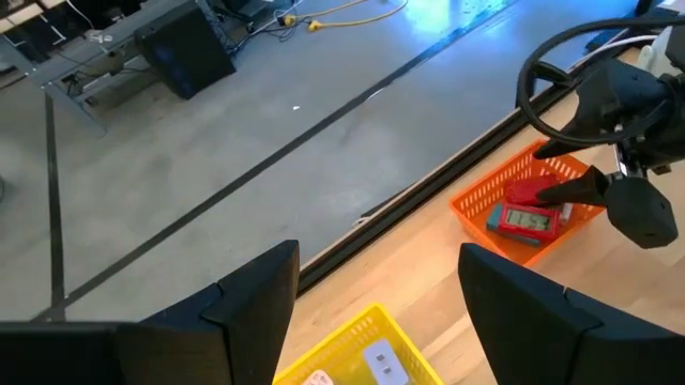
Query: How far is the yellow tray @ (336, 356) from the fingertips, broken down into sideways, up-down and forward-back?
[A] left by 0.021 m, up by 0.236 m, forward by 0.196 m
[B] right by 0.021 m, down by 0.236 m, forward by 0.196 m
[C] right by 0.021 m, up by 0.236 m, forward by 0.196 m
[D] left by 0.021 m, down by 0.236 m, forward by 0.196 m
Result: D
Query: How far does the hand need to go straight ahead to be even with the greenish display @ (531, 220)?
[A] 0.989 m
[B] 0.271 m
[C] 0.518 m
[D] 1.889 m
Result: B
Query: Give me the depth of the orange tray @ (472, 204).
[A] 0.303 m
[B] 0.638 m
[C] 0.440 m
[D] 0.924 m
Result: C
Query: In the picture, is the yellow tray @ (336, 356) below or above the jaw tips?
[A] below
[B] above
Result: A
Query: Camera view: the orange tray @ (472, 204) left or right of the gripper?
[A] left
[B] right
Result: B
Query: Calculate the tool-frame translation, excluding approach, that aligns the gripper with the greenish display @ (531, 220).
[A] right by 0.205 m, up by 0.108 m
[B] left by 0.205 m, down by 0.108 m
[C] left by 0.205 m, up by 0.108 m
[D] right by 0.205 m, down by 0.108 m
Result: D
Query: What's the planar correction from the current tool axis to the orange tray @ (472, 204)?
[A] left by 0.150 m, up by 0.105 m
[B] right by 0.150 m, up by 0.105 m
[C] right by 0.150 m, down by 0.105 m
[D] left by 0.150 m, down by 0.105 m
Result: C
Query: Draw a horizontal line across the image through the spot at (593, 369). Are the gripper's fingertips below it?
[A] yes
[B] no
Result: B
